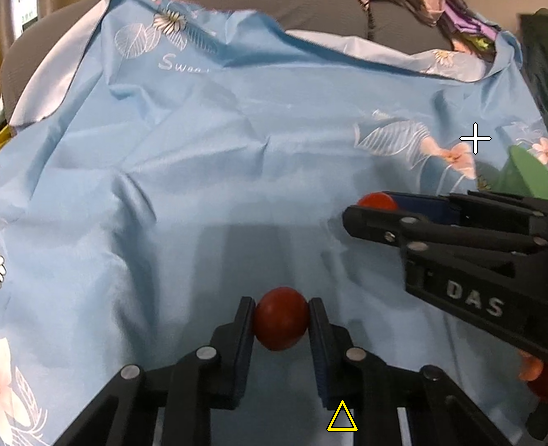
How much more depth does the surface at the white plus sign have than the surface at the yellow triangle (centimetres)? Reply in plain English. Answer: Estimated 23.4 cm.
